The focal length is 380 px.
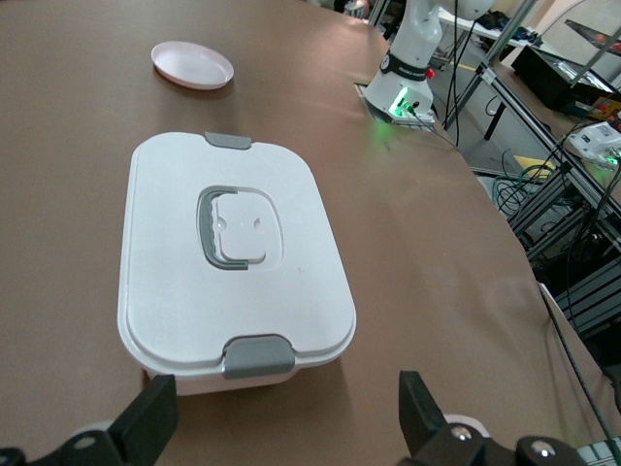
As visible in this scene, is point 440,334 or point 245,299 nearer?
point 245,299

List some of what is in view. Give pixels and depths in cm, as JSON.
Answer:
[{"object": "pink plate", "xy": [191, 64], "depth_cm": 90.1}, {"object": "white lidded box", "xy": [232, 261], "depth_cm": 41.8}]

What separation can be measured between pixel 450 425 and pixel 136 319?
11.81 inches

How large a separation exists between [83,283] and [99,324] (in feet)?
0.21

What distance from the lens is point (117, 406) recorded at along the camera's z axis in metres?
0.42

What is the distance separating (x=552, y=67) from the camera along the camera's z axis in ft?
5.86

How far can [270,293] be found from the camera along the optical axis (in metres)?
0.40

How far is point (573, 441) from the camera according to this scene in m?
0.58

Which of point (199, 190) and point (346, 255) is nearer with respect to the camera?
point (199, 190)

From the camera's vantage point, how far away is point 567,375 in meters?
0.67

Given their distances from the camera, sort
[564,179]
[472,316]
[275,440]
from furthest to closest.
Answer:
[564,179]
[472,316]
[275,440]

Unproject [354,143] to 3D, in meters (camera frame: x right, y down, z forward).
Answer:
(0.103, -0.235, 0.940)

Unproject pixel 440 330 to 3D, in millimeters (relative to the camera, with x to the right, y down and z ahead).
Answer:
(216, 160, 641)

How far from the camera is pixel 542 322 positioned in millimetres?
740

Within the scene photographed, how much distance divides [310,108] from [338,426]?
76.3cm

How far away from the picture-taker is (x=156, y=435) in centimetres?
13.0

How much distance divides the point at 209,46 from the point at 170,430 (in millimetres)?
1076

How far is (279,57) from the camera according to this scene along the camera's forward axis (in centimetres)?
111.0
